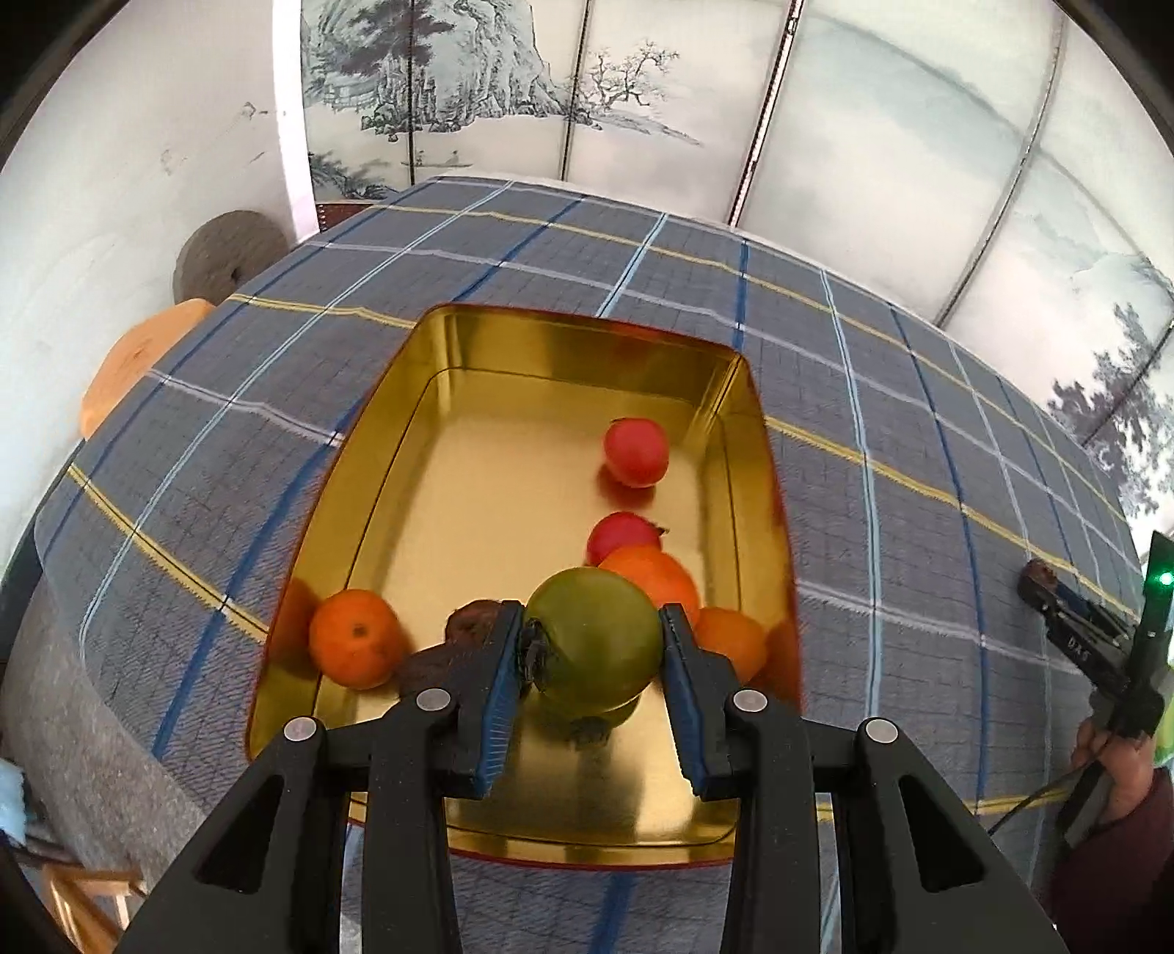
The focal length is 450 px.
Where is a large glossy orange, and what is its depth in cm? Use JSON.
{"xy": [654, 571], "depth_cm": 15.0}
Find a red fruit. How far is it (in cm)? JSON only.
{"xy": [633, 442], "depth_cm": 20.9}
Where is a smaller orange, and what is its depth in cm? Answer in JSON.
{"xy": [356, 634], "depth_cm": 13.7}
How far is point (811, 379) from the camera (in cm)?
30.8
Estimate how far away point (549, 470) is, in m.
0.226
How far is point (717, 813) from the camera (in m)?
0.142
